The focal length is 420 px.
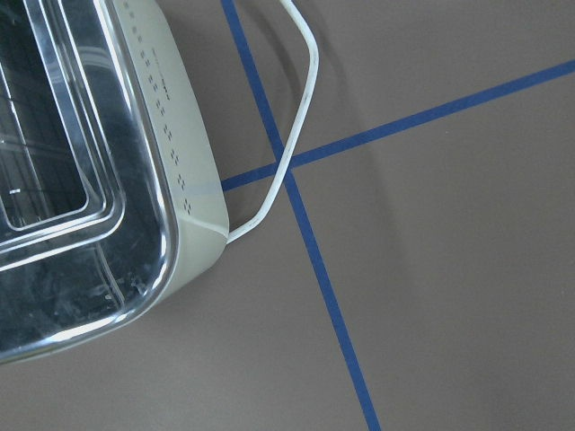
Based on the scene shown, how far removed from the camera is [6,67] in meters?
0.226

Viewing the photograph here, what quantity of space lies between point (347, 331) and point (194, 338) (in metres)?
0.135

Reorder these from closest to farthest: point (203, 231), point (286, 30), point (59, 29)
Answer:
point (59, 29) < point (203, 231) < point (286, 30)

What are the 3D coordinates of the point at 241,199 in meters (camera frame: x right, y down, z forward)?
(-0.041, -0.015, 0.365)

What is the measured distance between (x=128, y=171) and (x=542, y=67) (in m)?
0.352

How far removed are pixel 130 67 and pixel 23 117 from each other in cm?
8.4

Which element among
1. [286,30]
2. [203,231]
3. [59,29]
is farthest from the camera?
[286,30]

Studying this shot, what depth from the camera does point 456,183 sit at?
36.0 cm

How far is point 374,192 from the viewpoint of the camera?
1.188 feet

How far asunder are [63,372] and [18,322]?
22.9 centimetres

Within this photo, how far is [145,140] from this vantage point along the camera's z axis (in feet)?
0.601

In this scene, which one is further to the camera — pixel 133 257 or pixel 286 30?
pixel 286 30

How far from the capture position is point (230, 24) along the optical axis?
1.182 ft

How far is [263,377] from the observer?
0.370m

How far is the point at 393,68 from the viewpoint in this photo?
35.8 cm

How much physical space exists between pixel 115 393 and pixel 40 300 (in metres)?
0.232

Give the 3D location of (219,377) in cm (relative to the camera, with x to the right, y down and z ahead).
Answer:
(-6.0, 14.3, 37.1)

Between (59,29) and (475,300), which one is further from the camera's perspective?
(475,300)

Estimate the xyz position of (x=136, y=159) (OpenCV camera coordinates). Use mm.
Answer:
(-66, -25, 181)

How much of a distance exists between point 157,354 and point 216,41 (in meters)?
0.280

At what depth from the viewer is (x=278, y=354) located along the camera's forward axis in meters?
0.369

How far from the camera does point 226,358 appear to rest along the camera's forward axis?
370 mm

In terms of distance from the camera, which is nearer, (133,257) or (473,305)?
(133,257)
